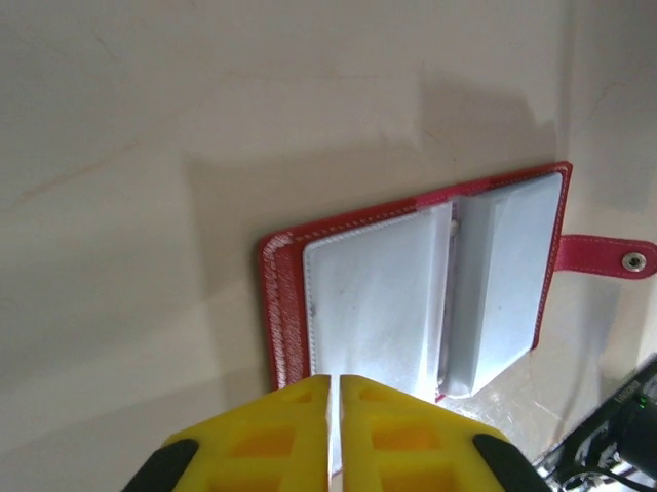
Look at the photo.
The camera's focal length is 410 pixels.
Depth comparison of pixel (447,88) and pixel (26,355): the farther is pixel (447,88).
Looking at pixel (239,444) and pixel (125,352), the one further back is pixel (125,352).
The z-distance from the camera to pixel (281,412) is 0.073 m.
